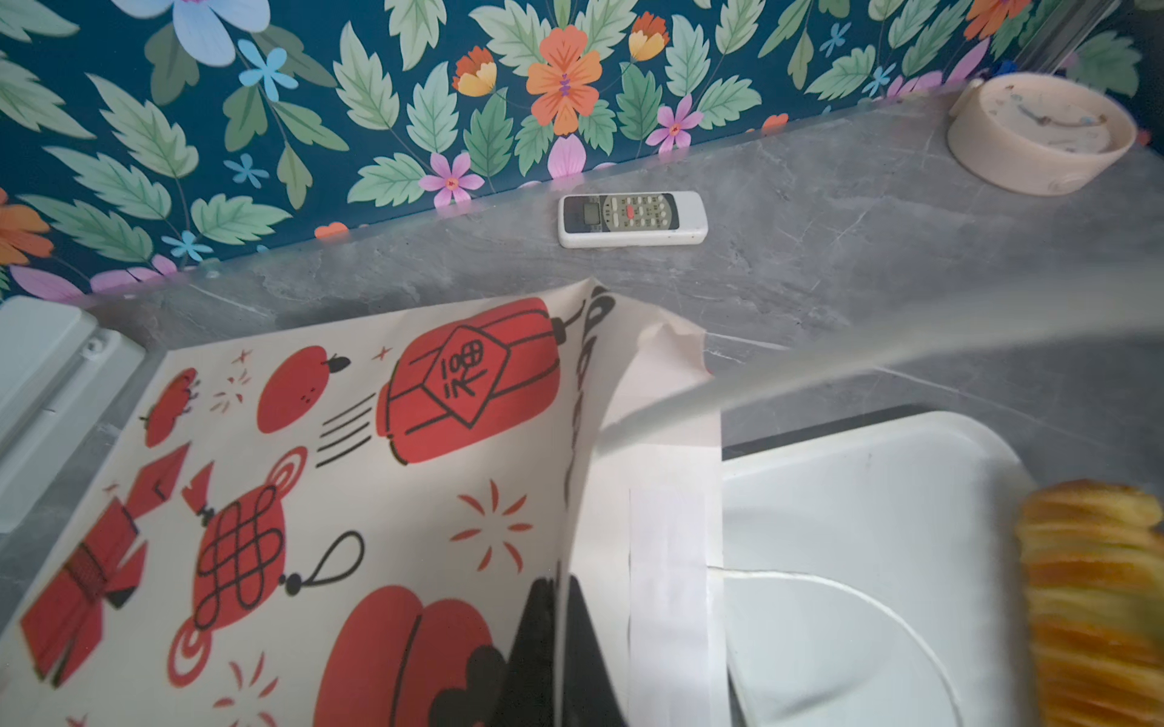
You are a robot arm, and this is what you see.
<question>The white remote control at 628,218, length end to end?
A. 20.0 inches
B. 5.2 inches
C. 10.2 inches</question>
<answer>B.</answer>
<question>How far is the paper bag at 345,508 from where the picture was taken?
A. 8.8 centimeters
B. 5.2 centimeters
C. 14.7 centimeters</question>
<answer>C.</answer>
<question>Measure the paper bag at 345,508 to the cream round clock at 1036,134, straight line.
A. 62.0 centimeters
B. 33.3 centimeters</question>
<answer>A.</answer>
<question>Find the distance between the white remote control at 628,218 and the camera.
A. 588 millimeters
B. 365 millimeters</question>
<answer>B.</answer>
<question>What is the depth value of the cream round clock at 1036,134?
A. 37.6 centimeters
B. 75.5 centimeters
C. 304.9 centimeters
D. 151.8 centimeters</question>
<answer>A.</answer>
